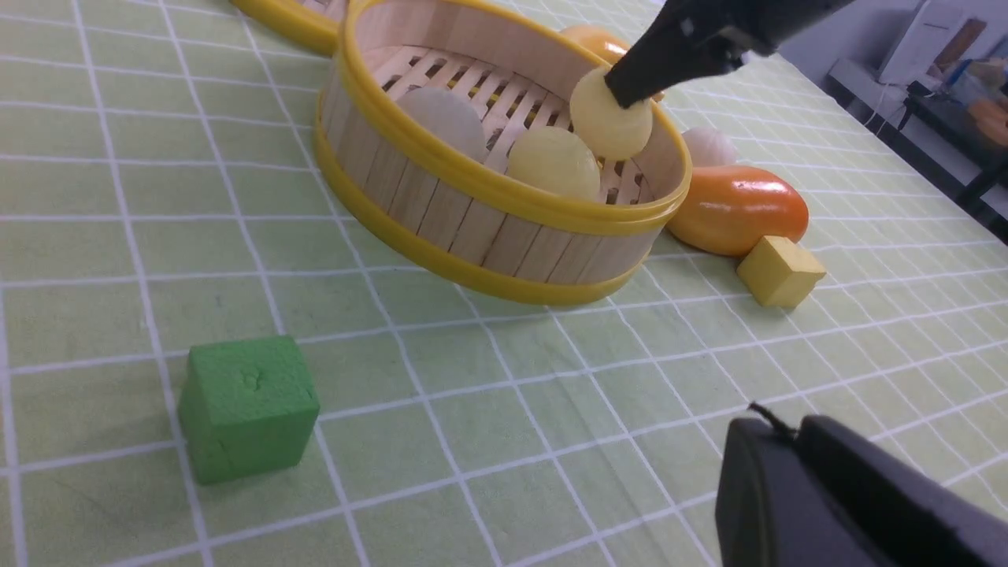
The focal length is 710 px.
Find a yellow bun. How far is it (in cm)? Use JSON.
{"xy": [610, 127], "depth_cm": 43.2}
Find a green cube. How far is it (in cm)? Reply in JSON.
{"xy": [250, 400], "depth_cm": 23.0}
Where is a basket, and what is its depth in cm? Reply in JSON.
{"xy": [533, 246], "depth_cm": 35.0}
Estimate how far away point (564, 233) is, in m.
0.348
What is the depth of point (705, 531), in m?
0.315
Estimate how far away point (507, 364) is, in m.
0.339
